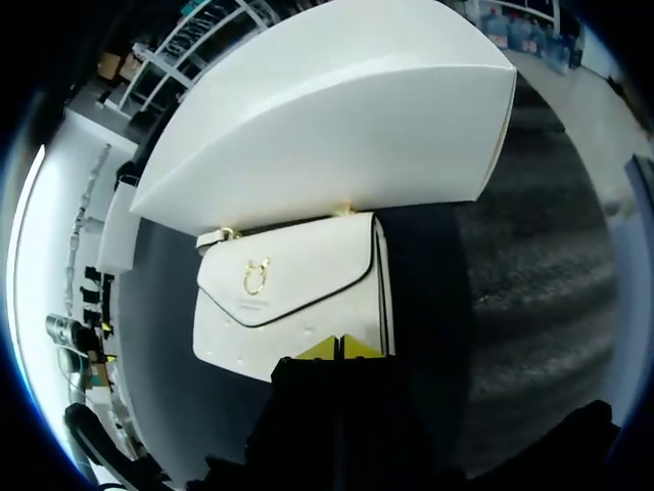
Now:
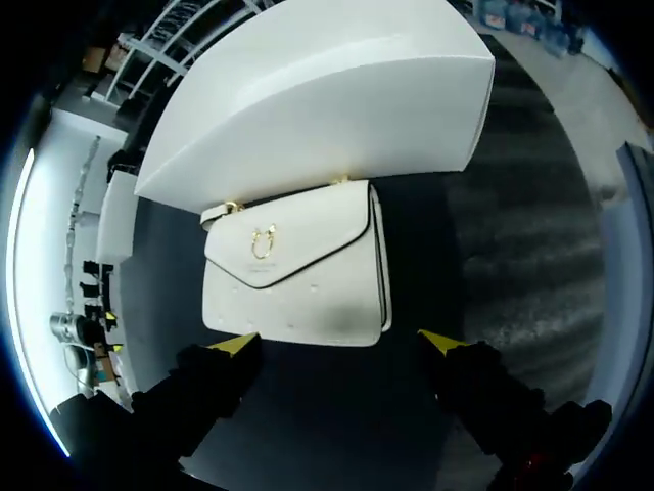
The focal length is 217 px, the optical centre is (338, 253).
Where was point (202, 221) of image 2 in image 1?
[198, 246]
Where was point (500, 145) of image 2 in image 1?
[513, 171]
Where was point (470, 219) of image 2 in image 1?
[483, 254]
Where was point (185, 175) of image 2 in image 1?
[180, 196]
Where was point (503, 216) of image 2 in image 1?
[517, 249]
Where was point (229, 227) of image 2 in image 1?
[223, 256]
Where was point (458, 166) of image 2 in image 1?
[471, 195]
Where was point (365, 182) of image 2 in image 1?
[369, 215]
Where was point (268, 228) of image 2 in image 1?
[261, 262]
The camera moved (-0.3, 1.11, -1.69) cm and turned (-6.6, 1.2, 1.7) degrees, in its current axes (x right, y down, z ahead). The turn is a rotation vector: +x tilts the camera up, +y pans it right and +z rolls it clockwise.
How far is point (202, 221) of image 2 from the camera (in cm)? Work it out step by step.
Same point in image 1: (198, 246)
Lens distortion: too large to triangulate
Depth by eye ≈ 24.6 cm
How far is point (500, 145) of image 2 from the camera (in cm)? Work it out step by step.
Same point in image 1: (513, 171)
Lens distortion: too large to triangulate
Depth by eye ≈ 16.4 cm
